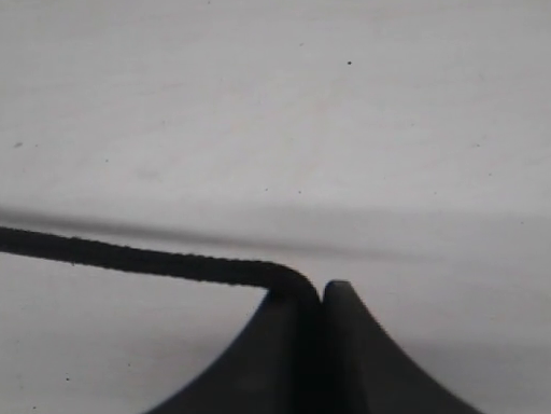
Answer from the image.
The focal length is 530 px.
<question>At what distance from the camera does pixel (118,216) appear? Round it.</question>
<answer>25 centimetres</answer>
<question>What distance is pixel (178,237) from the camera at? Round it.</question>
<answer>25 centimetres</answer>
<question>how far between pixel (178,237) and pixel (464,8)
Round it.</question>
<answer>17 centimetres</answer>
<question>distance camera pixel (69,32)
Round it.</question>
<answer>25 centimetres</answer>
<question>Give the depth of pixel (488,309) relative to the camera. Round it.</question>
<answer>24 centimetres</answer>
